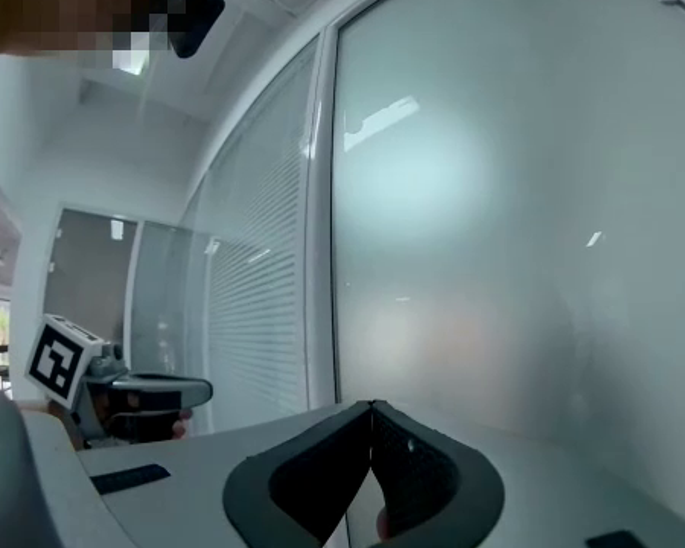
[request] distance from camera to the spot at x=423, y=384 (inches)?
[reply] Around 11.2 inches.
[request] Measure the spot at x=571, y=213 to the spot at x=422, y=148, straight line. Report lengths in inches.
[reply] Around 9.8 inches.
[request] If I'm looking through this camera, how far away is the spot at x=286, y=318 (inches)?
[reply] Around 19.0 inches.
